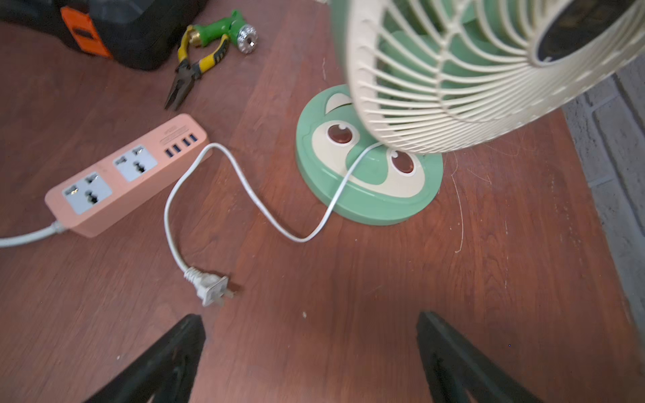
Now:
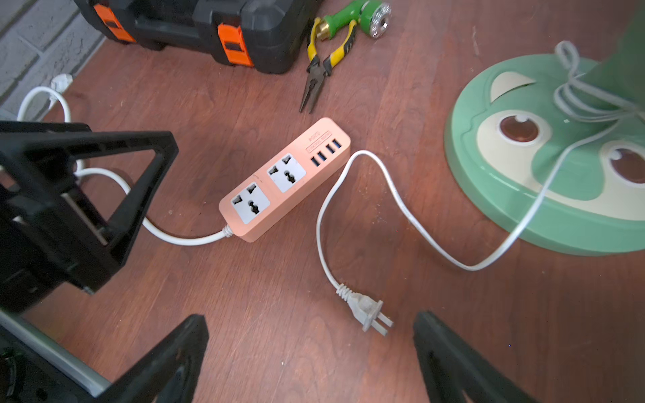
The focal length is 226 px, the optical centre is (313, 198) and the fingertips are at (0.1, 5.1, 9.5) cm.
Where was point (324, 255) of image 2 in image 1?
[175, 242]
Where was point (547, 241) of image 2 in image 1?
[357, 215]
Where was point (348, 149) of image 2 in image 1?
[204, 143]
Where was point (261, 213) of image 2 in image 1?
[100, 203]
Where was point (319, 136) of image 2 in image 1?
[175, 130]
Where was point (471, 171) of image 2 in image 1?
[307, 165]
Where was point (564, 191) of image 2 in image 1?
[364, 178]
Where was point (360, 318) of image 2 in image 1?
[202, 295]
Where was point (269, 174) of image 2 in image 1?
[115, 164]
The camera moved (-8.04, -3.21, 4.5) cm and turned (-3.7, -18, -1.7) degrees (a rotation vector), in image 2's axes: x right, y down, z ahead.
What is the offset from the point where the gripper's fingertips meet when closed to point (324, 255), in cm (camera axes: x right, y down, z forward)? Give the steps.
In image 1: (175, 242)
Lens distortion: small
Corrected for the turn = (175, 242) rotated by (3.7, 18, 1.7) degrees = (259, 220)
Disparity in x = 259 - 324 = -65 px
Pixels from centre = 259 - 313 = -54 px
Depth = (focal length * move right - pixels from centre * move ahead) / disparity = (226 * (-8.04) - (-54) * 4.5) / (-65) = (-1817.04 - (-243)) / (-65) = -1574.04 / (-65) = 24.2 cm
Right of the camera ~ 1.3 cm
Down from the camera ~ 5.7 cm
Offset = (right, down, depth) - fingertips = (1.3, 5.7, 24.2) - (0.1, 5.1, 9.5) = (1.2, 0.6, 14.7) cm
Between the fingers? no
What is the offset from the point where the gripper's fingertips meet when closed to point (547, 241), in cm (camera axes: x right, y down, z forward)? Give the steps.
In image 1: (357, 215)
Lens distortion: small
Corrected for the turn = (357, 215) rotated by (3.7, 18, 1.7) degrees = (438, 204)
Disparity in x = 438 - 547 = -109 px
Pixels from centre = 438 - 313 = 125 px
Depth = (focal length * move right - pixels from centre * move ahead) / disparity = (226 * (-8.04) - 125 * 4.5) / (-109) = (-1817.04 - 562.5) / (-109) = -2379.54 / (-109) = 21.8 cm
Right of the camera ~ 22.7 cm
Down from the camera ~ 3.8 cm
Offset = (right, down, depth) - fingertips = (22.7, 3.8, 21.8) - (0.1, 5.1, 9.5) = (22.6, -1.3, 12.3) cm
Between the fingers? no
